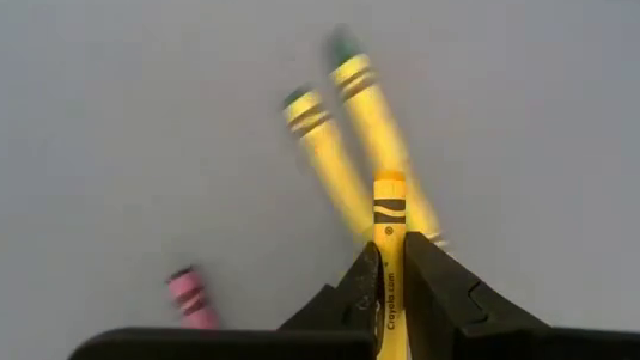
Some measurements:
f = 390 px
**Which of pixel (598, 139) or pixel (28, 172) is the shorter distance from the camera?**
I'd say pixel (28, 172).

**the depth at pixel (553, 115)?**
14.7 centimeters or so.

**Checking: how far is pixel (547, 58) from my camera right now?**
Roughly 15.0 centimeters.

